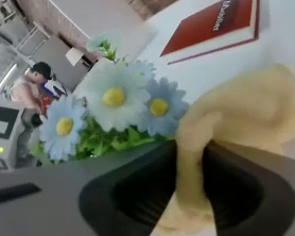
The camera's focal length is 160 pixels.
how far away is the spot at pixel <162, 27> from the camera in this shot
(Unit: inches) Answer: 24.7
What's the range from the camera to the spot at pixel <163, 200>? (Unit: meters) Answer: 0.107
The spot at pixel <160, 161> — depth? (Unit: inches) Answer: 3.8
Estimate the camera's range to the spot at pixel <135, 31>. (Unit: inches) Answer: 26.6
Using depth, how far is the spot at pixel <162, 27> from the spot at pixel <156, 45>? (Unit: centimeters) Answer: 10.9
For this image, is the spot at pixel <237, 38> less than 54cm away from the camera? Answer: Yes
